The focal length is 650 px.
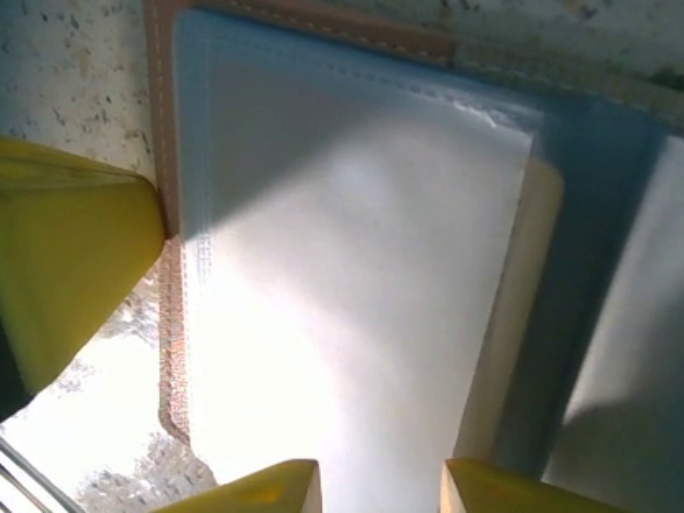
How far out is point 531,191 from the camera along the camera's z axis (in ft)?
0.23

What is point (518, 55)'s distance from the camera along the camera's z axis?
0.08m

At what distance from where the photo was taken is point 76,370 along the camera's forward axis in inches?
7.40

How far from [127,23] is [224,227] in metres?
0.04

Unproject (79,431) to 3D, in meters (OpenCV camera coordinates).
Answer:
(-0.081, 0.054, 0.203)

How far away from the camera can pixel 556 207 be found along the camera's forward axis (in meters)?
0.07

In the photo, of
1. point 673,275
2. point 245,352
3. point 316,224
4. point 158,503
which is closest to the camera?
point 673,275

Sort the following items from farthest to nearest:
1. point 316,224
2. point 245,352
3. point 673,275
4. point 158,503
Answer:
point 158,503 → point 245,352 → point 316,224 → point 673,275

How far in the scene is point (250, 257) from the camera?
106 mm

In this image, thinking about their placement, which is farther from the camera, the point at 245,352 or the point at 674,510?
the point at 245,352

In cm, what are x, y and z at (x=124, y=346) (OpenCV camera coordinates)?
(-5.5, 2.3, 16.5)

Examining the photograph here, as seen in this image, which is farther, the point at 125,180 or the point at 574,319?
the point at 125,180

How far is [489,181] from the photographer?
2.85 inches

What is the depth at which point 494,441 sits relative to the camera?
0.09 metres

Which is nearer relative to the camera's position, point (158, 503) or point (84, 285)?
point (84, 285)

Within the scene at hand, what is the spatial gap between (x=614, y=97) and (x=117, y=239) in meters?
0.09

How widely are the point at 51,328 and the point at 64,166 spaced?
3.1 cm

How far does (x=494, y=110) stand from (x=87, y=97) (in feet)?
0.32

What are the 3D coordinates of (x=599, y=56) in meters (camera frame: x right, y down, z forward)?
(0.030, -0.023, 0.072)

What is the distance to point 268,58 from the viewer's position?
0.09 meters

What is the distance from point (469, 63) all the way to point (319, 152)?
0.02m

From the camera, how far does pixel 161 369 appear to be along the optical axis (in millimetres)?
157

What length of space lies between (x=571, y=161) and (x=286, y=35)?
0.138 feet
